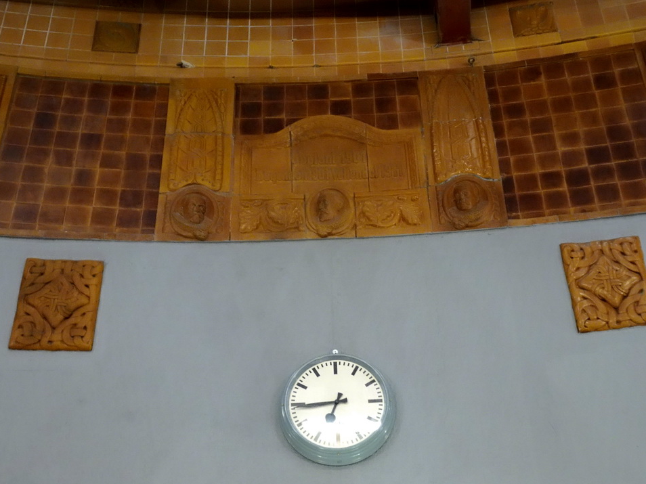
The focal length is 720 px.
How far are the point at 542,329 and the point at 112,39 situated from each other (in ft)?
11.4

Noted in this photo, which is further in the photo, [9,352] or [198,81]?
[198,81]

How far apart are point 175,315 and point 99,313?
0.44 meters

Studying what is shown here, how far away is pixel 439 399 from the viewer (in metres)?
4.02

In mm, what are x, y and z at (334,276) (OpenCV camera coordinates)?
(72, 209, 4383)

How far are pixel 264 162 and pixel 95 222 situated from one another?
1.13m

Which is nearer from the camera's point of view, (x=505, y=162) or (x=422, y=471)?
(x=422, y=471)

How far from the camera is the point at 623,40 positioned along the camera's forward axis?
478 cm

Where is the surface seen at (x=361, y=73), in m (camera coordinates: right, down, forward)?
(0.27, -1.17, 5.00)

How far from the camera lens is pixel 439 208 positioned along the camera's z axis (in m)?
4.54

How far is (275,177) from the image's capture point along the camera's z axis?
4.71 metres

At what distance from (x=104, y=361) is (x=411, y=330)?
1763 millimetres

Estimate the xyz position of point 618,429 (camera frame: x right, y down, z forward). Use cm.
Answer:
(156, 99, 381)

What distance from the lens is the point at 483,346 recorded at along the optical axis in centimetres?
411

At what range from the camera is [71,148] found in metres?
4.70

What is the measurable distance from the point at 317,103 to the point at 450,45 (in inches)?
40.5

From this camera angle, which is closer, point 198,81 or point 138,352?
point 138,352

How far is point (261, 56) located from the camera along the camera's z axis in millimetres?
5095

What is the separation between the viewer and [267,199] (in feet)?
15.2

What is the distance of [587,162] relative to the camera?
4503mm

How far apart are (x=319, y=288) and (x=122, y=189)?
4.66 feet
